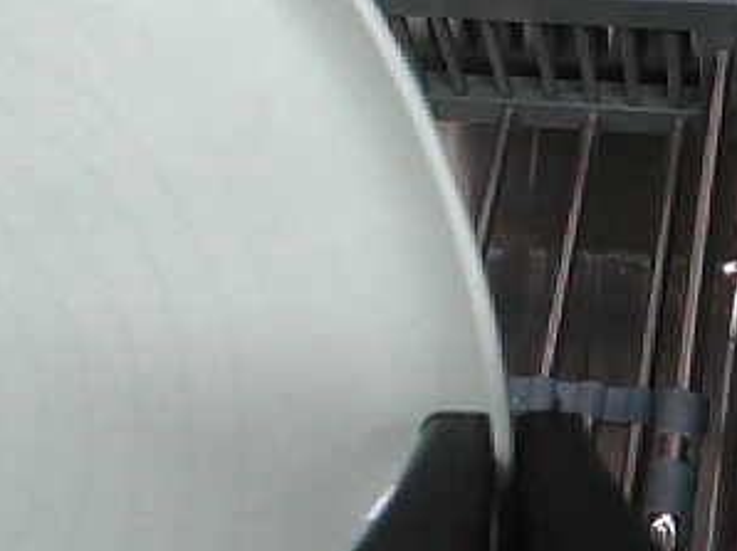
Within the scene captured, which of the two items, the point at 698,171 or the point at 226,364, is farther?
the point at 698,171

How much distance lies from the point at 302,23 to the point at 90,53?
0.03 metres

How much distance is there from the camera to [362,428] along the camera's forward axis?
14.9cm

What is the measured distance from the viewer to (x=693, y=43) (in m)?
0.42

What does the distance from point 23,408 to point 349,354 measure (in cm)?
4.6

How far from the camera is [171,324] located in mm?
157

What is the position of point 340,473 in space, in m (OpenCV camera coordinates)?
(-0.003, 0.024, 0.150)

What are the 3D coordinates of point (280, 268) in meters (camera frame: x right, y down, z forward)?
(-0.011, -0.001, 0.151)

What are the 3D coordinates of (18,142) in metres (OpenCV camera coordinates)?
(-0.044, -0.017, 0.163)

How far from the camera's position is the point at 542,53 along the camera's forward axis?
1.499 feet

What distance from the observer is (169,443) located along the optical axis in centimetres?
15.8

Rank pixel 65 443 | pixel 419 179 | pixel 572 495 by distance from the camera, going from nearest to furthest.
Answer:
pixel 572 495 → pixel 419 179 → pixel 65 443

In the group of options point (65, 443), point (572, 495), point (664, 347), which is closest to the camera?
point (572, 495)

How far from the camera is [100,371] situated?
6.34 inches

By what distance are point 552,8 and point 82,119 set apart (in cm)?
29.5

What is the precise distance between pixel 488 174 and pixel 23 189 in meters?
0.33

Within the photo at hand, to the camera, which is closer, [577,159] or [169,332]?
[169,332]

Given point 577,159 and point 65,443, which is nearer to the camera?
point 65,443

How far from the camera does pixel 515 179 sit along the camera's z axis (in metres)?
0.48

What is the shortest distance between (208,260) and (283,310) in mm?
12

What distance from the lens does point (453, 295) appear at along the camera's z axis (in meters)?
0.14

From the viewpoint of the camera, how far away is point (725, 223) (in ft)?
1.25

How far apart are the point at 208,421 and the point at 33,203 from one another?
0.04 metres
